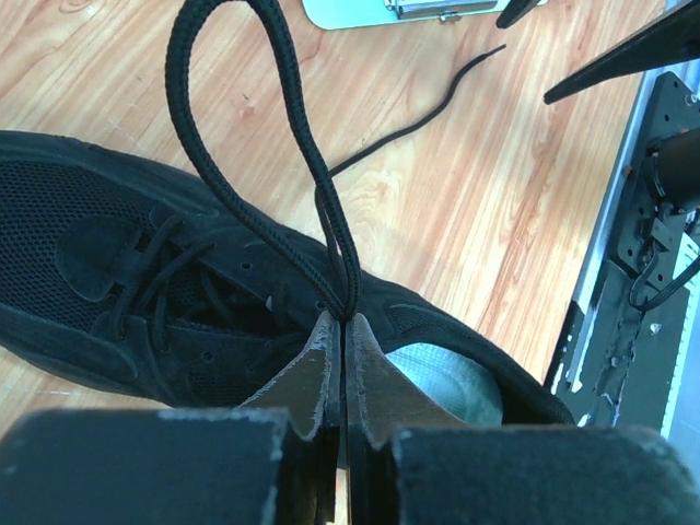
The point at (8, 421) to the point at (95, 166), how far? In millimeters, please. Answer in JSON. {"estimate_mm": 119}
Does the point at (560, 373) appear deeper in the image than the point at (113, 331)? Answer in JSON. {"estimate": true}
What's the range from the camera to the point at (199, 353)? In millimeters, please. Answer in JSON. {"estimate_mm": 158}
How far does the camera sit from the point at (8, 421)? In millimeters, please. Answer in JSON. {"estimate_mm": 200}
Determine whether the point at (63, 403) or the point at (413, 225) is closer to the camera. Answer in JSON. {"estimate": "point at (63, 403)"}
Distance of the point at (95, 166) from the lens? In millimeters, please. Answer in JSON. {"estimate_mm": 174}
